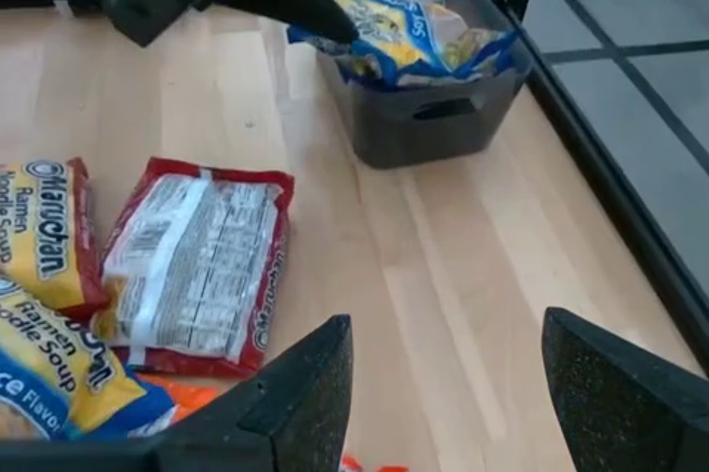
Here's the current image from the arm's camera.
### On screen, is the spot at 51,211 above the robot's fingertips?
yep

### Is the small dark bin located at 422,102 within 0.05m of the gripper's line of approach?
yep

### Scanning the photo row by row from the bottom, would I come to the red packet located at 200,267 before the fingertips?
nope

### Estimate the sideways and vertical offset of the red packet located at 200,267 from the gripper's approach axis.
left by 13.2cm, down by 5.3cm

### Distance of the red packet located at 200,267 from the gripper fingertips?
22.4cm

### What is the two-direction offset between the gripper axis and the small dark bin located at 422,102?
right by 0.5cm, up by 3.8cm

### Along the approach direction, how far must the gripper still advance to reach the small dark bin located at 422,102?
25.6cm

